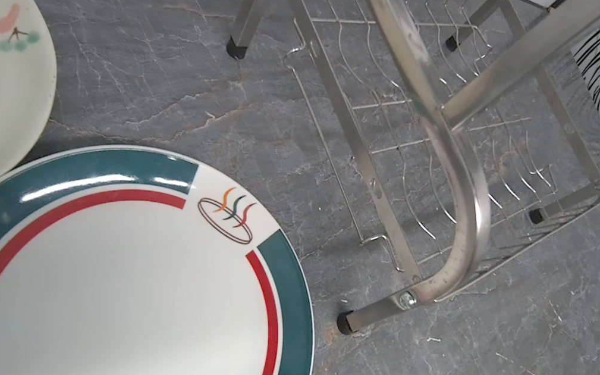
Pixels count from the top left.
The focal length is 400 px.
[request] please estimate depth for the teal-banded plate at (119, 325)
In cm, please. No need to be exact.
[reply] 22
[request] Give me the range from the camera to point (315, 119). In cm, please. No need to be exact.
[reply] 36
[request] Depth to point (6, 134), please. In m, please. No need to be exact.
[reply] 0.23
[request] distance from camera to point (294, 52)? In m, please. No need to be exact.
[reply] 0.38
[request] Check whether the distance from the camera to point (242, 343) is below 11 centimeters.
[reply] No
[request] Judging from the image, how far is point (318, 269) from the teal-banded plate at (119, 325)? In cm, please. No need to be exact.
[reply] 14
